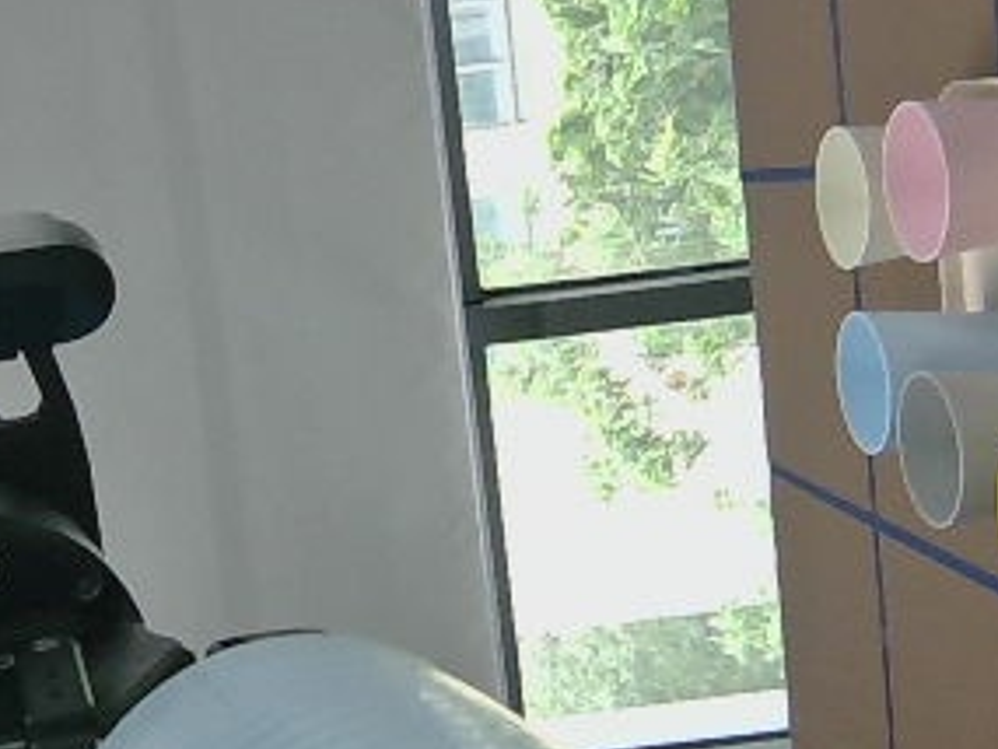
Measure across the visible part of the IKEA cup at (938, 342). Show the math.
Physical size ≈ 9.4 cm
Edges: (841, 397), (994, 312)
Size in the image = √((994 - 841)² + (397 - 312)²) = 175 px
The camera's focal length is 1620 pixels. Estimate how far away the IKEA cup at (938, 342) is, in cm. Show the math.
Depth = focal length · physical size / size in the image = 1620 · 9.4 / 175 = 87.0 cm
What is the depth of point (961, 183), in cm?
73.1
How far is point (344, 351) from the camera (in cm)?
234.1
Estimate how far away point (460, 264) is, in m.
2.331
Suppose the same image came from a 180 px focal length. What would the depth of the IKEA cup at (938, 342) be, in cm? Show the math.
Depth = focal length · physical size / size in the image = 180 · 9.4 / 175 = 9.7 cm
